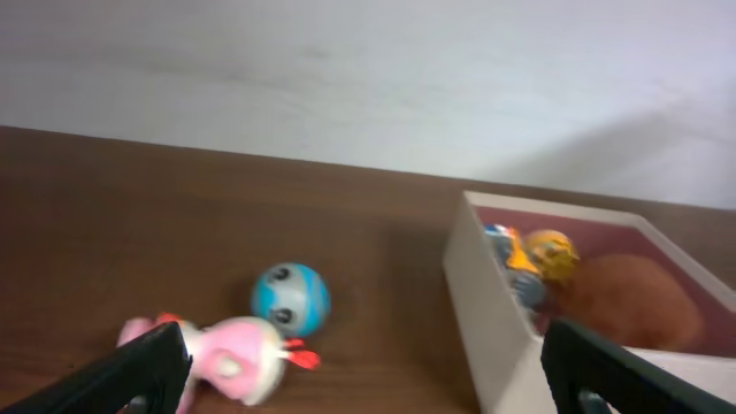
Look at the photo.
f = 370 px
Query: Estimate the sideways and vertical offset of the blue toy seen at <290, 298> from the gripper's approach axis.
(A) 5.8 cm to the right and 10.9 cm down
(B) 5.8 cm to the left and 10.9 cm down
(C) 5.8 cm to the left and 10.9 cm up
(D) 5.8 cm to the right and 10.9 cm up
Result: (B)
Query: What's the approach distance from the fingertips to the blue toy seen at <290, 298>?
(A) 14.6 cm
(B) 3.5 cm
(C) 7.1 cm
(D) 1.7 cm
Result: (A)
